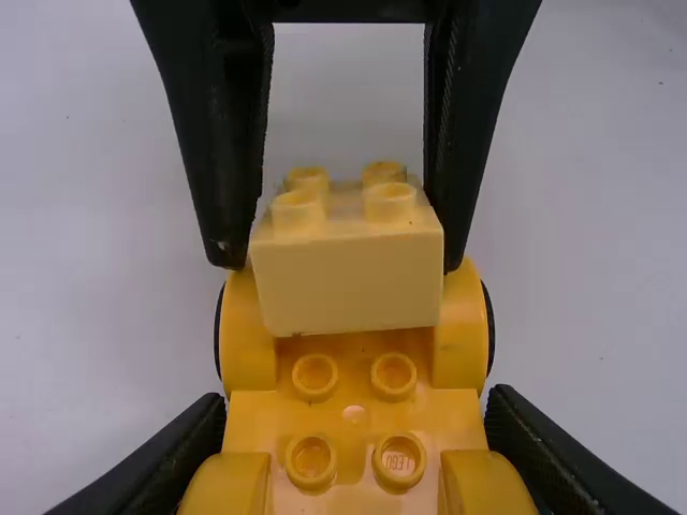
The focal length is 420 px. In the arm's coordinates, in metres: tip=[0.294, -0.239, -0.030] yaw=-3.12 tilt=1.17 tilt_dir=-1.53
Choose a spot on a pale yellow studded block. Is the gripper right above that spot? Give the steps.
Pale yellow studded block: pixel (350, 274)
Spot straight below the gripper: (354, 413)
Offset right in the picture ≈ 0.000 m
Offset up in the picture ≈ 0.011 m
Picture right, in the arm's axes = (cos(yaw), sin(yaw)) = (cos(-3.12), sin(-3.12)) = (-1.000, -0.022)
Picture up, in the arm's axes = (-sin(yaw), cos(yaw)) = (0.022, -1.000)
Move = offset right × picture right + offset up × picture up = 0.000 × (-1.000, -0.022) + 0.011 × (0.022, -1.000) = (0.000, -0.011) m
Target = tip + move = (0.294, -0.239) + (0.000, -0.011) = (0.294, -0.250) m
Length of the move = √(0.000² + (-0.011)²) = 0.011 m
Lined up (within 0.02 m)? 0.011 < 0.02, so yes
